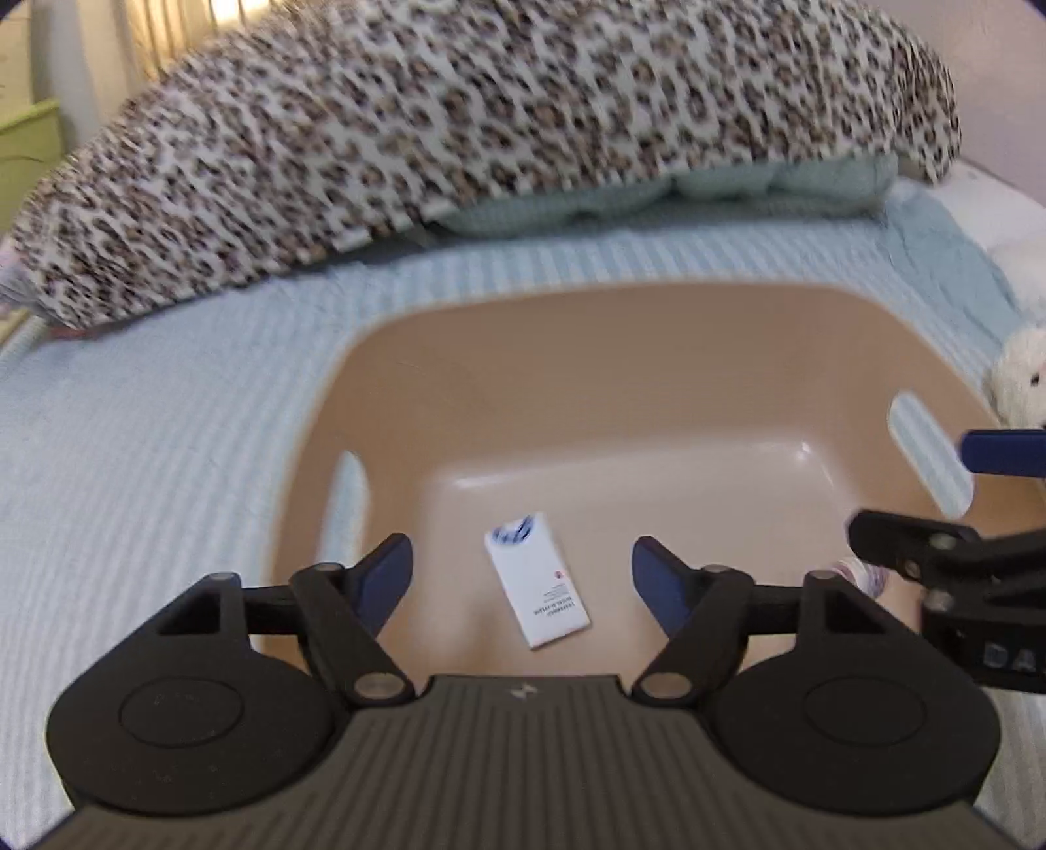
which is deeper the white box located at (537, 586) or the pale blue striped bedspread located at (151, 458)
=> I'd go with the pale blue striped bedspread.
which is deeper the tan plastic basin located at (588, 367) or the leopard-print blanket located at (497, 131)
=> I'd go with the leopard-print blanket.
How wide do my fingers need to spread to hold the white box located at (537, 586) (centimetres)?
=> Probably around 3.4 centimetres.
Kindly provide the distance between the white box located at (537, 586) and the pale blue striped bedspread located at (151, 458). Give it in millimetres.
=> Best guess: 327 millimetres.
